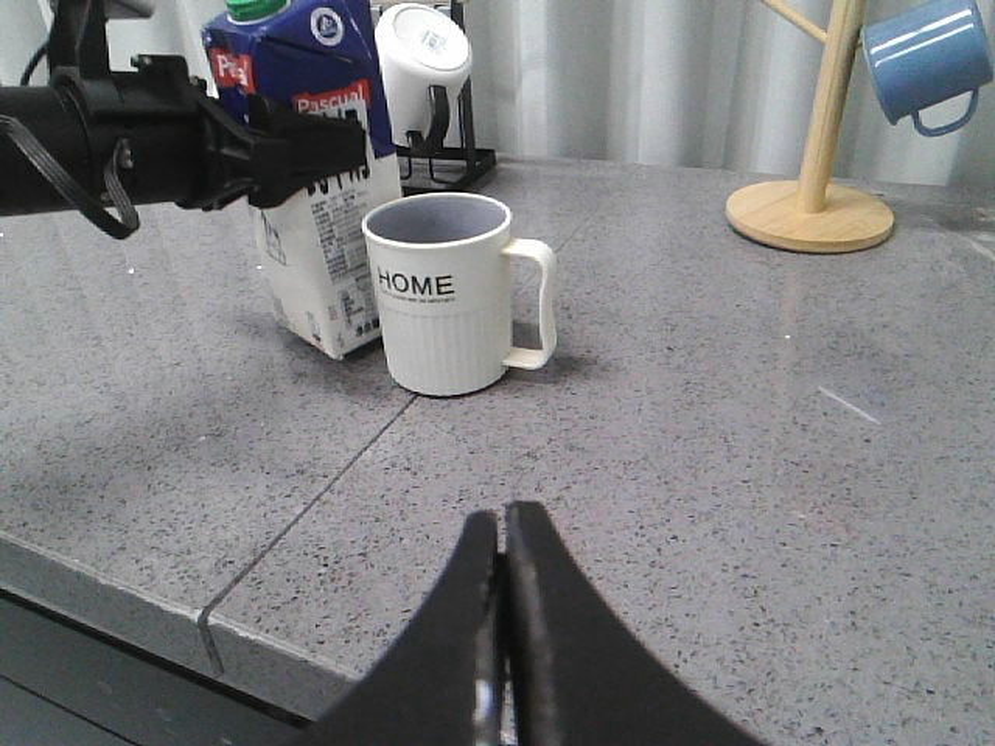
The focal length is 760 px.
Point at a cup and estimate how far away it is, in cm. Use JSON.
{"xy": [440, 247], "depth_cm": 39.1}
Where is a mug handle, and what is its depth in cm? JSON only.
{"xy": [523, 247], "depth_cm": 41.3}
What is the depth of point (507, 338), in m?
0.446
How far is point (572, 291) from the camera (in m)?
0.550
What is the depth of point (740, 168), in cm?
79.4
